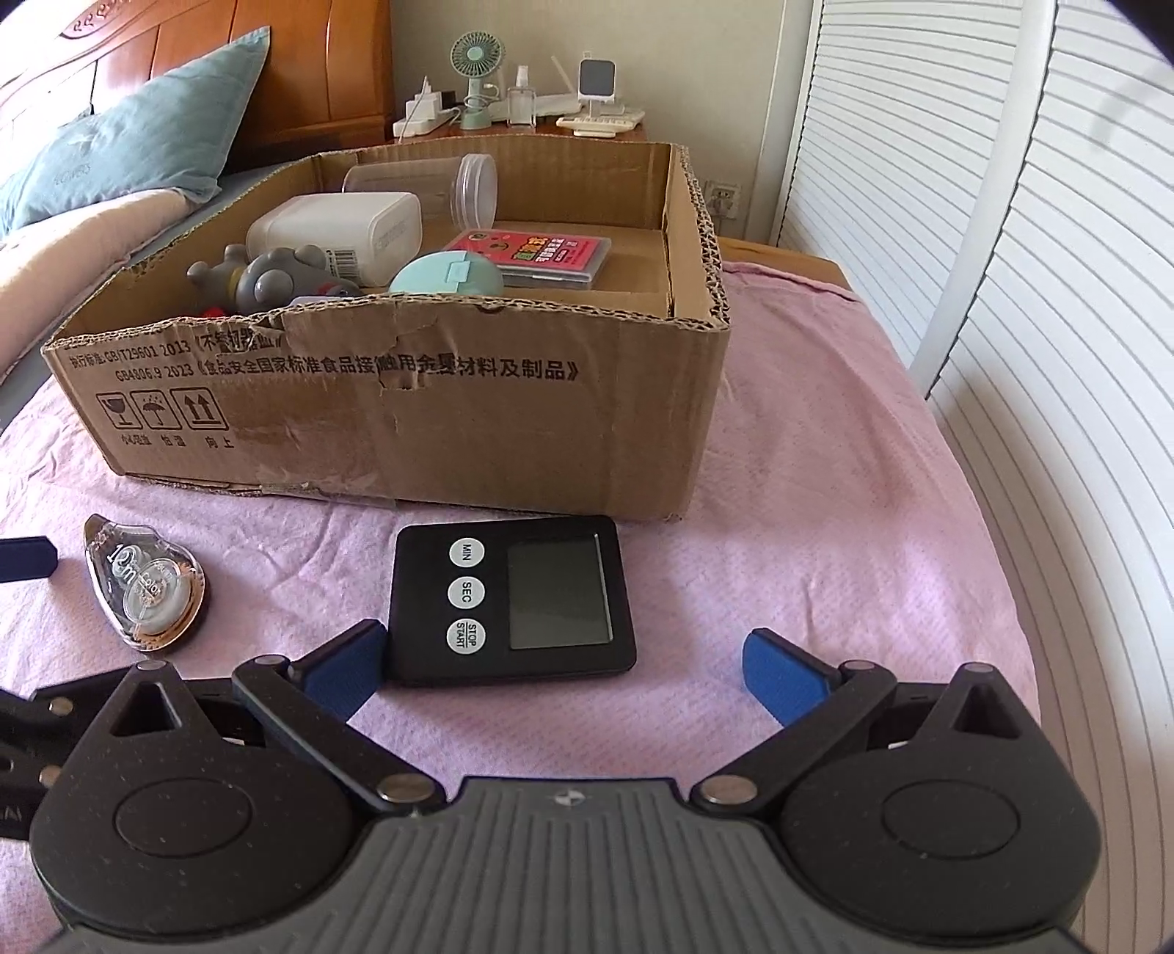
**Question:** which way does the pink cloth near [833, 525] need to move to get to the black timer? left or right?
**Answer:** Left.

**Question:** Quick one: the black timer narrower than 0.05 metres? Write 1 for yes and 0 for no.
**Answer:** 0

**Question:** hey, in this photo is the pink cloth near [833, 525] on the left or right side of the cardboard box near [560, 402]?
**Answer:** Right.

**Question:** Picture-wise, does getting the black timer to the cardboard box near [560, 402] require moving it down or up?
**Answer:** Up.

